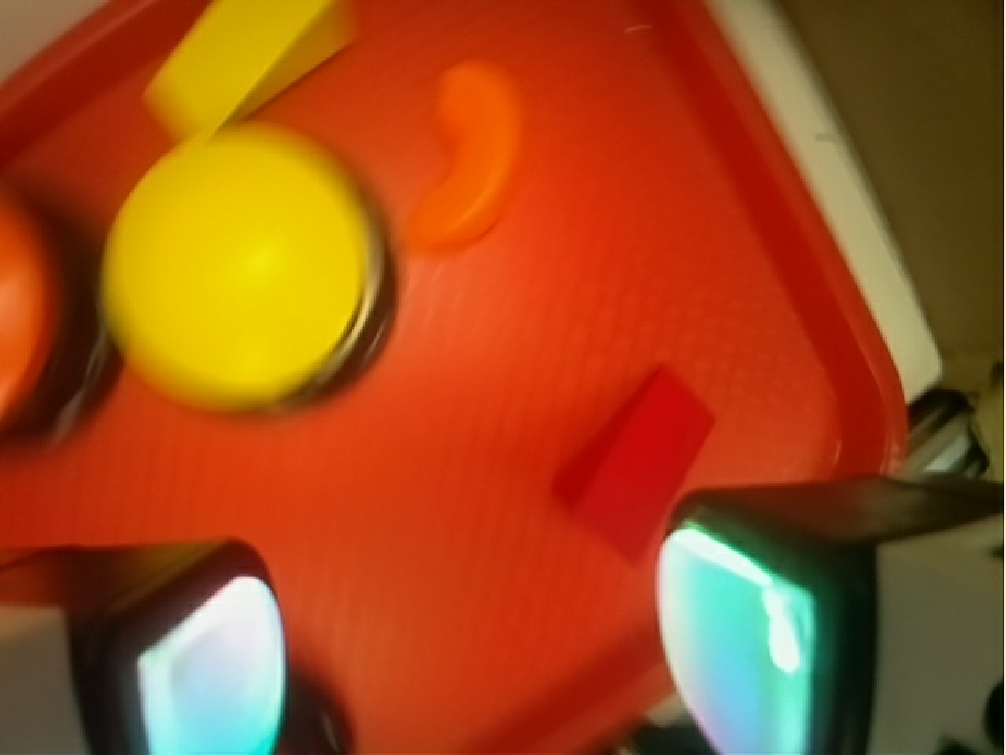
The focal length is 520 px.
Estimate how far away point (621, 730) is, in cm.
18.2
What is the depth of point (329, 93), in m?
0.17
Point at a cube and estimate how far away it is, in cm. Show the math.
Pixel: (637, 458)
Edge pixels: (588, 527), (694, 395)
Size in pixels = √((694 - 588)² + (527 - 395)²) = 169 px
True size ≈ 6.1 cm
Distance from the camera = focal length · true size / size in pixels = 520 · 6.1 / 169 = 18.8 cm
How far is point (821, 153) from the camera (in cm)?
19.9
